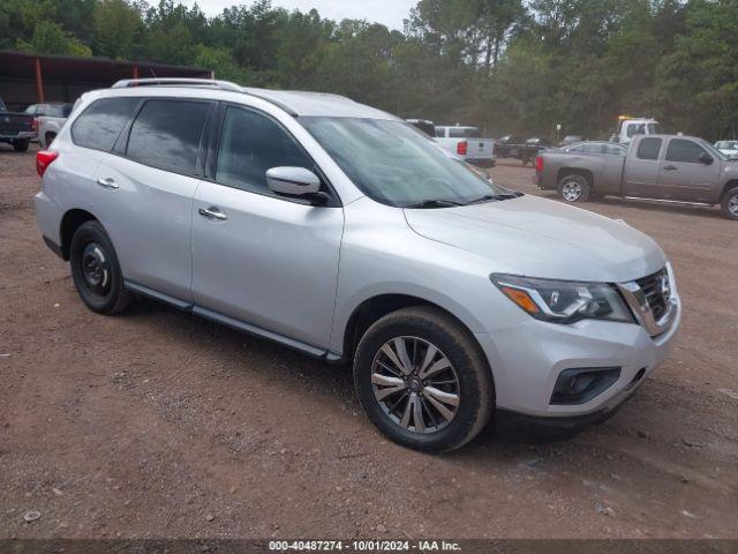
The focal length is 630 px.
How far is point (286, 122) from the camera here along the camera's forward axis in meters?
3.73

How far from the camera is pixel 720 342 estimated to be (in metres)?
5.09

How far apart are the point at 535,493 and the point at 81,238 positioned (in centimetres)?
384

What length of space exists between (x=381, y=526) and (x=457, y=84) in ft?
209

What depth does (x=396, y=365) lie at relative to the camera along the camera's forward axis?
10.7ft

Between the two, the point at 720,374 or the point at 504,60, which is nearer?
the point at 720,374

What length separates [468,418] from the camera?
3.04m

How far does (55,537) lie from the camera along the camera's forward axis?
8.41 feet

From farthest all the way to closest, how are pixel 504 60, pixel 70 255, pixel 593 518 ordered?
pixel 504 60, pixel 70 255, pixel 593 518

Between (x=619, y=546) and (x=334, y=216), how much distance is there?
2.06 meters

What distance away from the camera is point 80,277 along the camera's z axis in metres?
5.13

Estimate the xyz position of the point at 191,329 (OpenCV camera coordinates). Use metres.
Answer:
(-1.36, 0.40, 4.88)

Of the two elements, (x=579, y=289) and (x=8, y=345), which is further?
(x=8, y=345)

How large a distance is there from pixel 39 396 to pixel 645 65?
5331 cm

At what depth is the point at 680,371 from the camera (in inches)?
175

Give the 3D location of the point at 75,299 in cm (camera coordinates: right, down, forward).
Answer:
(-253, 19, 545)

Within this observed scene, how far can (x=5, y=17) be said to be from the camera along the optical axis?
146ft

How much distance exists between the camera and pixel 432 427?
3225 mm

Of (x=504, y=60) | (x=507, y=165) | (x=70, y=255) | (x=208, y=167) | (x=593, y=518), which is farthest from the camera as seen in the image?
(x=504, y=60)

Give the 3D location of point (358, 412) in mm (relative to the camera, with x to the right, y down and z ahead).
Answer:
(-64, 792, 3693)

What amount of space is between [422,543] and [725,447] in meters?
1.94

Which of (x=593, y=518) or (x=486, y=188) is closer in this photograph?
(x=593, y=518)

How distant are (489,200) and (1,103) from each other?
2037 centimetres
